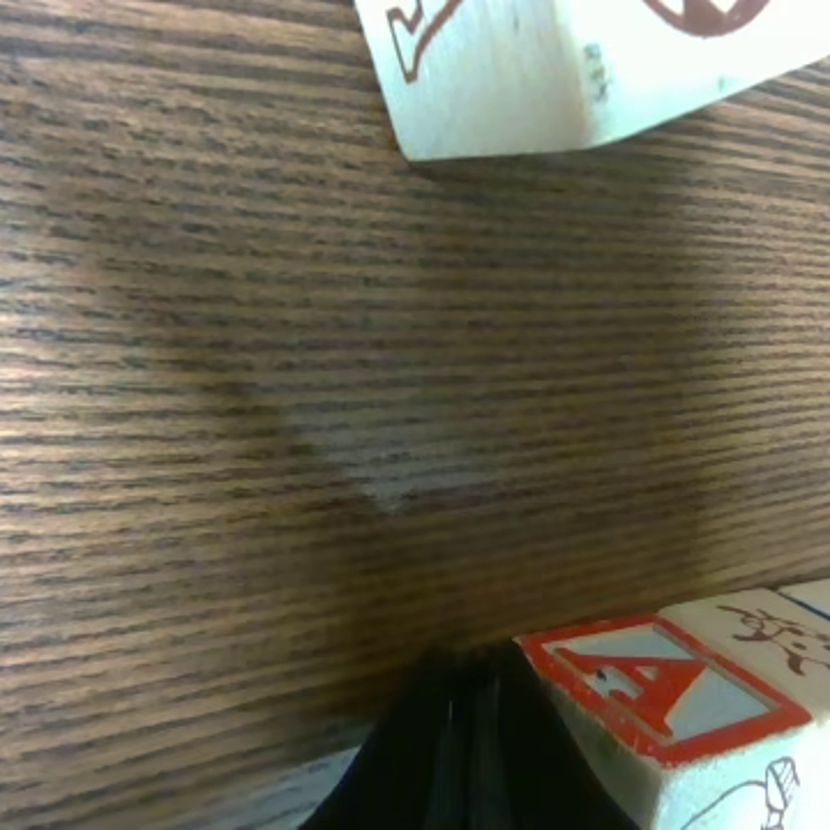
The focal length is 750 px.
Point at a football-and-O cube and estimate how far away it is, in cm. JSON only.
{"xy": [517, 77], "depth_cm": 5.5}
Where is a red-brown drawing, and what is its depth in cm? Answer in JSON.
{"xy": [808, 646], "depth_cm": 11.0}
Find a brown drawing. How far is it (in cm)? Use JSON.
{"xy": [413, 35], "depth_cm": 6.4}
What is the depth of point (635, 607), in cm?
11.6
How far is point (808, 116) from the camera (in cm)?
10.8
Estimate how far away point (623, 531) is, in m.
0.110
